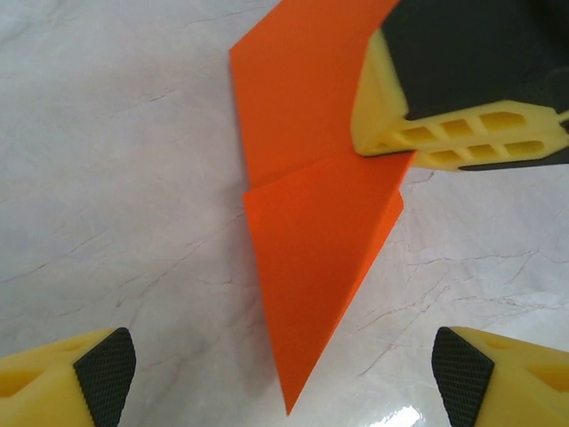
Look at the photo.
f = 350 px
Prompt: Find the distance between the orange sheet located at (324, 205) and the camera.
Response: 5.4 inches

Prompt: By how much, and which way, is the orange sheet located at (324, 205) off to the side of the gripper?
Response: 0.7 inches to the right

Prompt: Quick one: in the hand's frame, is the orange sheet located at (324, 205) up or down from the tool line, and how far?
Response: 0.6 inches up

